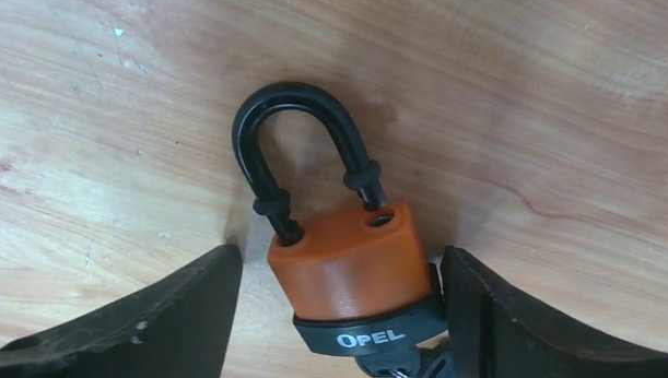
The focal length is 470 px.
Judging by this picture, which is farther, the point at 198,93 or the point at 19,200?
the point at 19,200

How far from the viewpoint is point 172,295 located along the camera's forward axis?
10.2 cm

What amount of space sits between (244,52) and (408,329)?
3.41 inches

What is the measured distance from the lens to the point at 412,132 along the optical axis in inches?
4.86

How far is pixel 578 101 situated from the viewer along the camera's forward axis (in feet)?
0.385

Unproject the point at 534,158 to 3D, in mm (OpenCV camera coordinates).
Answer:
(56, -8, 128)

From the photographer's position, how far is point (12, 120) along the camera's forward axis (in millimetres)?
122

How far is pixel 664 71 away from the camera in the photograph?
0.368 feet

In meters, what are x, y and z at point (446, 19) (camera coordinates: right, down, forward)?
(0.025, -0.038, 0.105)

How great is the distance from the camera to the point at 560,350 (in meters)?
0.065

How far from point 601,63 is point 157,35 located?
0.105 meters

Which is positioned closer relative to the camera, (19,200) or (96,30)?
(96,30)

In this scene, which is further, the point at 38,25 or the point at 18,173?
the point at 18,173

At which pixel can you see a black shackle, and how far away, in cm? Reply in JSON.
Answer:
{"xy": [293, 133], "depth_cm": 12.4}

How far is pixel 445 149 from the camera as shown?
126mm

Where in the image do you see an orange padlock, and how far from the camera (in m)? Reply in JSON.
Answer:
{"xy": [348, 259], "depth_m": 0.125}

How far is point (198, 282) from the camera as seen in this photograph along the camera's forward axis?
11.3 cm

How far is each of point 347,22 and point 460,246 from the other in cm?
8.0

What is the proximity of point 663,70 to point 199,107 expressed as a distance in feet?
0.377
